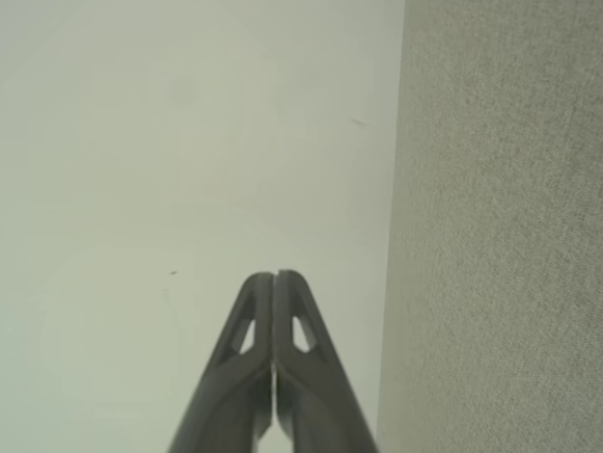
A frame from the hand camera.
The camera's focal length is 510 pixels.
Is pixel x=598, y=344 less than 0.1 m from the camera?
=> no
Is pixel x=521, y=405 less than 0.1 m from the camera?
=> no
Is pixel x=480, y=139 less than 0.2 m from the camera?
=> no
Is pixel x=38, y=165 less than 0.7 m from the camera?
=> yes
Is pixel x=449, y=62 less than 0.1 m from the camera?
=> no
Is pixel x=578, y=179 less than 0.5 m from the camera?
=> yes
